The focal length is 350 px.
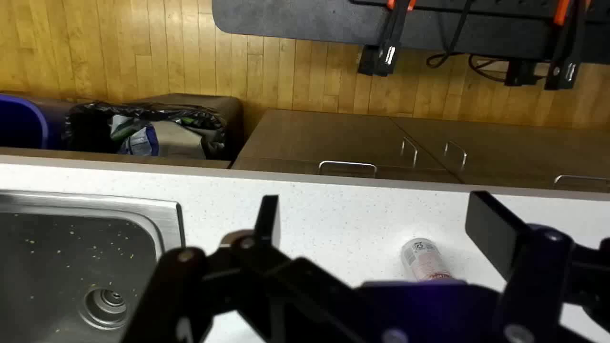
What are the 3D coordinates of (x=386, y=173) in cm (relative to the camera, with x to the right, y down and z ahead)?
(15.8, 0.2, 70.6)

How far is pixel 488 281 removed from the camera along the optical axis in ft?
1.851

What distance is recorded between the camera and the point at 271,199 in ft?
0.495

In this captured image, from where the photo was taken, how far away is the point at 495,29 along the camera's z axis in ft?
1.479

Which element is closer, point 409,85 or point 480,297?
point 480,297

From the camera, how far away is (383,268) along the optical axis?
0.556m

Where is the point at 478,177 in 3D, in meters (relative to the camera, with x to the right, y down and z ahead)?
(0.359, 0.010, 0.736)

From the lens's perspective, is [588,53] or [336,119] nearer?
[588,53]

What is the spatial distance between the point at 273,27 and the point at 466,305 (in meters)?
0.432

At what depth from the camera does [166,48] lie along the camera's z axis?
1272 mm

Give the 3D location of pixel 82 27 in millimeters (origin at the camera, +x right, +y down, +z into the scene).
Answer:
(-809, -521, 1254)

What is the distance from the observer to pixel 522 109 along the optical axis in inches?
54.11

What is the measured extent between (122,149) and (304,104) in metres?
0.659

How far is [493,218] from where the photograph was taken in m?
0.137

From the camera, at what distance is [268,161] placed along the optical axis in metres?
0.713

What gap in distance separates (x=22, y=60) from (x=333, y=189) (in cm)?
140.9

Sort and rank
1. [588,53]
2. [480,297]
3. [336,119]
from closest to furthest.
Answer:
[480,297]
[588,53]
[336,119]

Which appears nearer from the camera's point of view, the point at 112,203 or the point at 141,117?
the point at 112,203

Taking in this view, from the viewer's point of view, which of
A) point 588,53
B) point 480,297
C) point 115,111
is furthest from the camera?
point 115,111

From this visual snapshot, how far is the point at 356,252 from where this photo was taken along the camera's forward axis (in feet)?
1.796

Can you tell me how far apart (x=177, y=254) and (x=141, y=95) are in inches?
54.69

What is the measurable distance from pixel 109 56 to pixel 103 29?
0.094m

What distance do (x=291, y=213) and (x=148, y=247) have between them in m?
0.236
